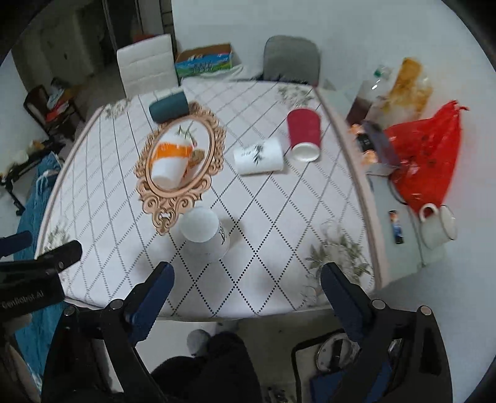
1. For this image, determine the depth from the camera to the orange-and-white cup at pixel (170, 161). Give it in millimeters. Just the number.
322
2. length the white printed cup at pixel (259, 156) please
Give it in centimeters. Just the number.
8.9
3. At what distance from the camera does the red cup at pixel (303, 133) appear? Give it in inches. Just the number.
14.3
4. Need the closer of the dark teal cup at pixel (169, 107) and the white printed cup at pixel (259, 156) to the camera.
white printed cup
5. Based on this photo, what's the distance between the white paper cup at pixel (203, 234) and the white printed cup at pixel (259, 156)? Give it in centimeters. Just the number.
17.6
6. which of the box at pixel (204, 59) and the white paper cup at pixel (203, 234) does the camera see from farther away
box
